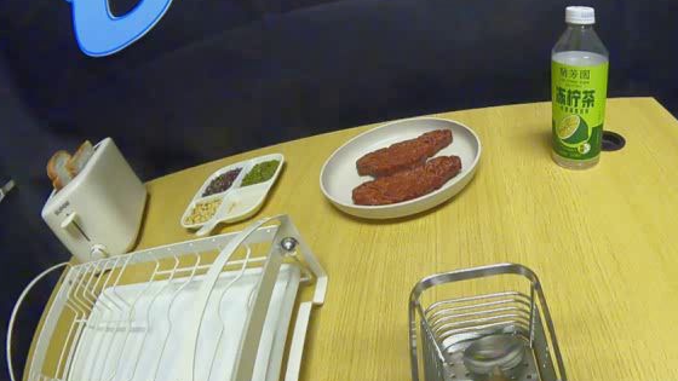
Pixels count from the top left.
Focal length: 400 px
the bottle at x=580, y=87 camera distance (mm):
333
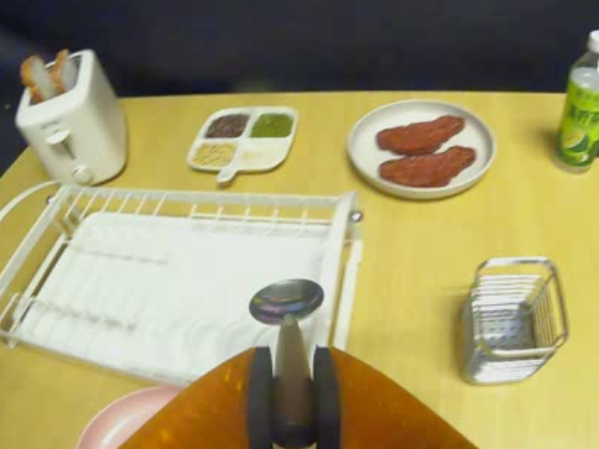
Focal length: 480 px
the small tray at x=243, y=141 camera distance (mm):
705
